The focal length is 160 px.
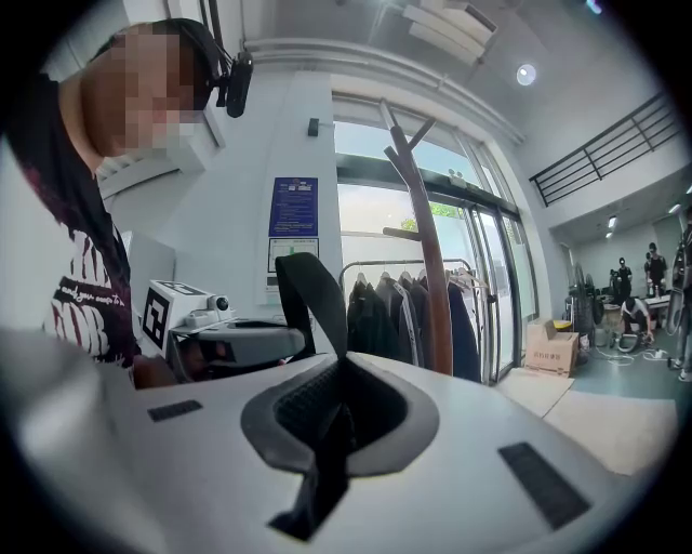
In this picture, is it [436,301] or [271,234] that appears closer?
[436,301]

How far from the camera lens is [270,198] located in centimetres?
94.8

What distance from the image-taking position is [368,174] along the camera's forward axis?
1467 mm

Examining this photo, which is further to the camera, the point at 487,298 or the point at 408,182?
the point at 487,298

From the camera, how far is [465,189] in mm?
1729

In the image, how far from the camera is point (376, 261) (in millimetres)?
982

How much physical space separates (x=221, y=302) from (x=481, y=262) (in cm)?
231.1

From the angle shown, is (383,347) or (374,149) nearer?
(383,347)

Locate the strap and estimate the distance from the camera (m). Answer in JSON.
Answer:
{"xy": [315, 298], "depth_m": 0.106}

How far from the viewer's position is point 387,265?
40.14 inches

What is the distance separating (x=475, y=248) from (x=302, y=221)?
6.445ft

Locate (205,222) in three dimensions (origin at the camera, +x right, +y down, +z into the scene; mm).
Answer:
(-933, -351, 862)

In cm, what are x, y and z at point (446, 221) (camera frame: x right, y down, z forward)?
(115.9, -62.3, 167.1)

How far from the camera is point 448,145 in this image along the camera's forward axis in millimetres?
2243

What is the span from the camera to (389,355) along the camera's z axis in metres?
0.653

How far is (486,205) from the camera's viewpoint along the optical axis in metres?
1.853

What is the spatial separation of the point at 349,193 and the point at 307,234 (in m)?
0.804

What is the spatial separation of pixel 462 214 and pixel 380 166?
47.91 inches
